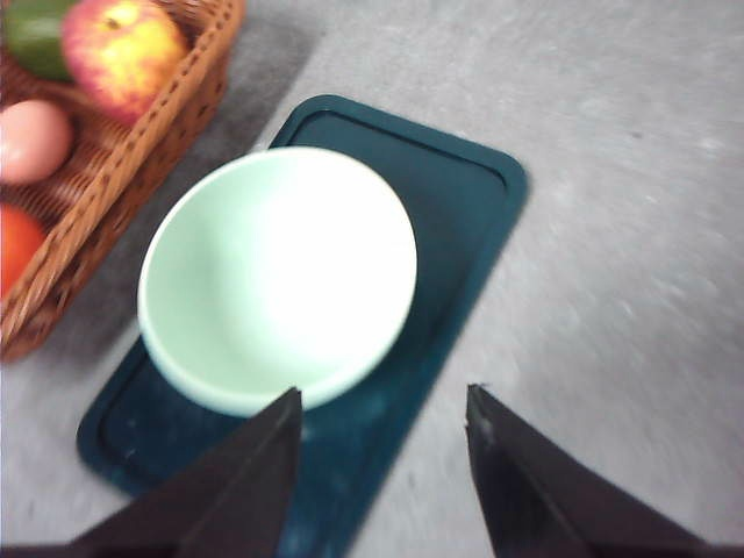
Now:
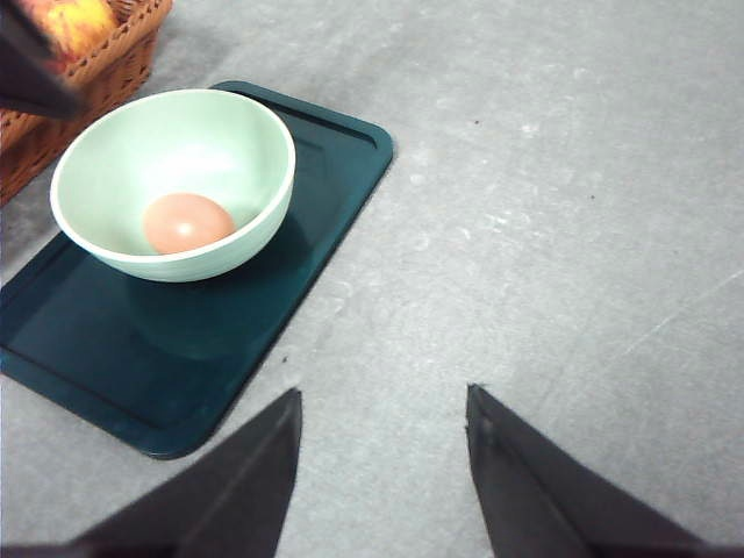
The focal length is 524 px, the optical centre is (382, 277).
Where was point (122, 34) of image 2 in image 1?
[192, 67]
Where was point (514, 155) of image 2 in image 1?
[691, 187]
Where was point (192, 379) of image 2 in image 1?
[311, 511]
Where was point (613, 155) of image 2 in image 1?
out of view
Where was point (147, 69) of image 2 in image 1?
[223, 85]
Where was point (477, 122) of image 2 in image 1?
[639, 136]
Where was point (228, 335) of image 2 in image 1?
[345, 454]
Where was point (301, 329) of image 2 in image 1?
[427, 445]
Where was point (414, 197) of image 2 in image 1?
[557, 255]
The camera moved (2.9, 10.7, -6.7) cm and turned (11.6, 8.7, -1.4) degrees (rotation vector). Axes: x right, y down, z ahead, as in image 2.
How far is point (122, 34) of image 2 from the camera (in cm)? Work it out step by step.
Same point in image 1: (192, 67)
Lens distortion: small
Without the rotation = (192, 67) rotated by (-11.6, -8.7, 1.4) degrees = (115, 167)
Shift in y = 167 - 34 = 133 px
Pixels from centre = 167 - 277 = -110 px
Depth = (focal length × move down - pixels from centre × move ahead) / shift = (524 × 10.7 - (-110) × (-6.7)) / 133 = (5606.8 - 737) / 133 = 4869.8 / 133 = 36.6 cm
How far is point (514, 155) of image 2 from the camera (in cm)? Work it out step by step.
Same point in image 1: (691, 187)
Lens distortion: small
Without the rotation = (691, 187) rotated by (-11.6, -8.7, 1.4) degrees = (589, 303)
Shift in y = 303 - 155 = 148 px
Pixels from centre = 303 - 277 = 26 px
Depth = (focal length × move down - pixels from centre × move ahead) / shift = (524 × 10.7 - 26 × (-6.7)) / 148 = (5606.8 - (-174.2)) / 148 = 5781 / 148 = 39.1 cm
